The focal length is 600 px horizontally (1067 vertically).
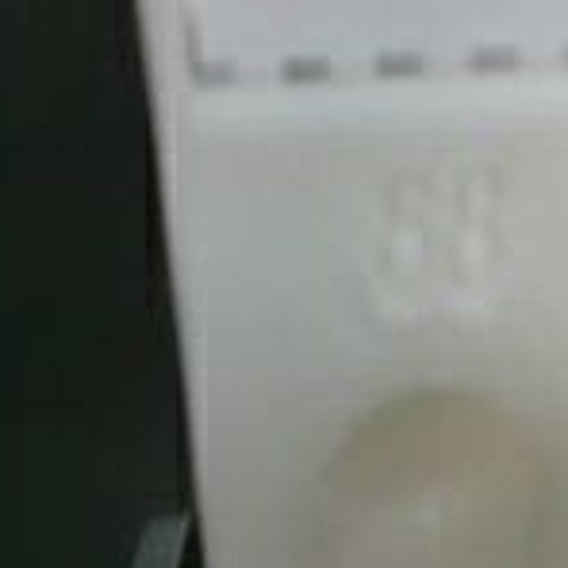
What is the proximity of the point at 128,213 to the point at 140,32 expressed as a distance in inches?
1.41

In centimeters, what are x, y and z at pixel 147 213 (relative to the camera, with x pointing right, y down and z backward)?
(-4.8, -1.4, -21.8)

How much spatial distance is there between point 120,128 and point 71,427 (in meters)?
0.068

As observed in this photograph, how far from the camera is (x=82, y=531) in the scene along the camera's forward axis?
24.2 cm

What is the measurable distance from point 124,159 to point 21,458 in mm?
78

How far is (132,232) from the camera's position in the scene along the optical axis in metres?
0.220

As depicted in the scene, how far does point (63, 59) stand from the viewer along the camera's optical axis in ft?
0.697

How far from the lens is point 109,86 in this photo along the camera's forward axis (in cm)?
21.2

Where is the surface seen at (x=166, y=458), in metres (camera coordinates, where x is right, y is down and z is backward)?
(-0.043, 0.037, -0.233)

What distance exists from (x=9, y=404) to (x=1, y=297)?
23mm

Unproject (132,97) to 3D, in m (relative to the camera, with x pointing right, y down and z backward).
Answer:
(-0.052, -0.036, -0.212)

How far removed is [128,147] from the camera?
21.5cm

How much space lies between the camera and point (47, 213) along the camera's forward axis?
0.222 metres

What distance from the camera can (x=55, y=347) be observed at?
0.230 metres

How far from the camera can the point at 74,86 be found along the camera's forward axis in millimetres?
213

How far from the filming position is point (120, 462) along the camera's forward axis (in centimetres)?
23.5
